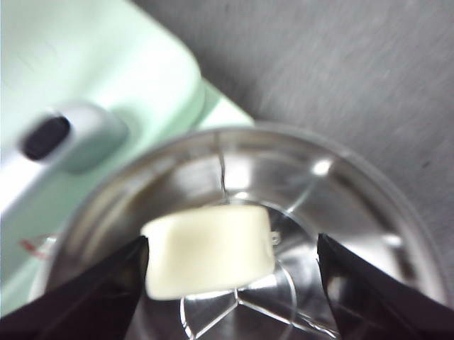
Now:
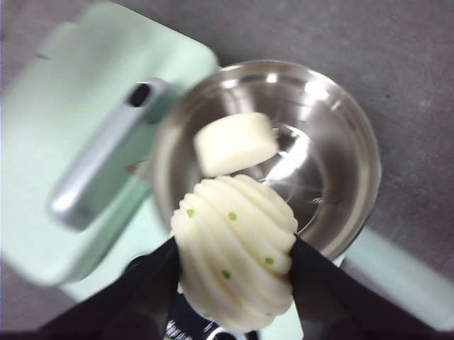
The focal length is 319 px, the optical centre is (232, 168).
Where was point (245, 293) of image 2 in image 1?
out of view
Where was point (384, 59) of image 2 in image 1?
[429, 112]
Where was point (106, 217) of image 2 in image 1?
out of view
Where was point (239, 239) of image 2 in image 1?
out of view
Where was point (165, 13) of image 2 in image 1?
out of view
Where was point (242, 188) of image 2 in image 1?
moved
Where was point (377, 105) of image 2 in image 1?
[410, 175]
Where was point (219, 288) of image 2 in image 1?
out of view
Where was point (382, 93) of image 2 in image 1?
[419, 159]
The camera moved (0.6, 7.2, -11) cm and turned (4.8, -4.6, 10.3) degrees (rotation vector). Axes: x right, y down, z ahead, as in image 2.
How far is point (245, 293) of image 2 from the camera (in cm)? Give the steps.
Match in image 1: out of view, so can't triangulate
Depth: about 10.4 cm
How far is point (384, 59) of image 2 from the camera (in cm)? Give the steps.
Match in image 1: (429, 112)
Lens distortion: small
Without the rotation = (429, 112) rotated by (-4.8, 4.6, -10.3) degrees = (451, 99)
Disparity in x = 451 - 384 = 67 px
Pixels from centre = 451 - 232 = 219 px
Depth = (focal length * move right - pixels from centre * move ahead) / disparity = (319 * 0.6 - 219 * (-11)) / 67 = (191.4 - (-2409)) / 67 = 2600.4 / 67 = 38.8 cm
